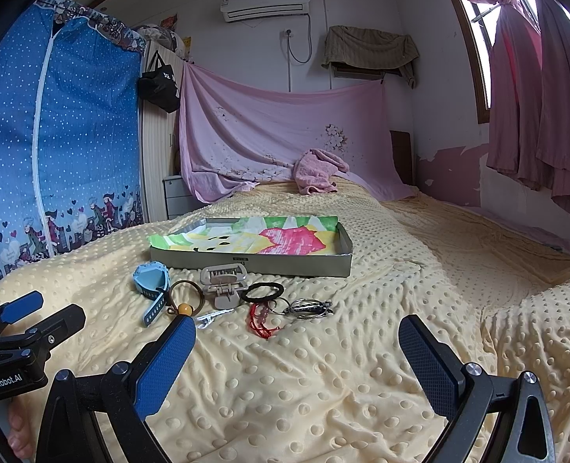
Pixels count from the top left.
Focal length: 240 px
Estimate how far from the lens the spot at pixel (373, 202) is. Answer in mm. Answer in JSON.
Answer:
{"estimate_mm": 1041}
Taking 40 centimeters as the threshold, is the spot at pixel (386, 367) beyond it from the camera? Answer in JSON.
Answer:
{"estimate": false}
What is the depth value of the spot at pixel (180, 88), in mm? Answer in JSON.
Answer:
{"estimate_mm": 1604}
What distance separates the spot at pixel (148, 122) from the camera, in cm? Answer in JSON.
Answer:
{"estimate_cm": 130.2}
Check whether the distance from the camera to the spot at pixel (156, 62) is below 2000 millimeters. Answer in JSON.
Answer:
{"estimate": true}
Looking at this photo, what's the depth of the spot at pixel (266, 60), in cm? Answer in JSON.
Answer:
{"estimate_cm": 169.4}
